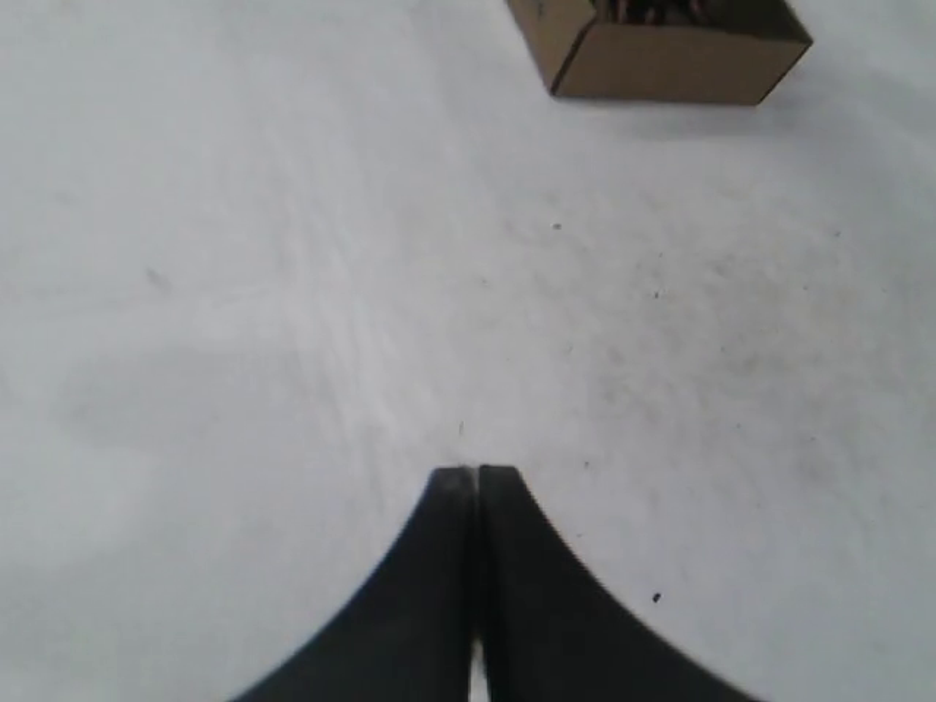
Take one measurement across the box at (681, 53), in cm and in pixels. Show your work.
True size ≈ 15.9 cm
Endpoints: (531, 53), (805, 53)
Size in the image = 805 − 531 = 274 px
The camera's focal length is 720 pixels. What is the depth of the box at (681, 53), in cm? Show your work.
Distance = focal length × true size ÷ size in the image = 720 × 15.9 ÷ 274 = 41.8 cm
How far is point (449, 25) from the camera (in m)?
0.40
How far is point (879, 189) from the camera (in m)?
0.44
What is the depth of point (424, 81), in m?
0.36
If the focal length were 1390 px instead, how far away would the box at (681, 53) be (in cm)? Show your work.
Distance = focal length × true size ÷ size in the image = 1390 × 15.9 ÷ 274 = 80.7 cm
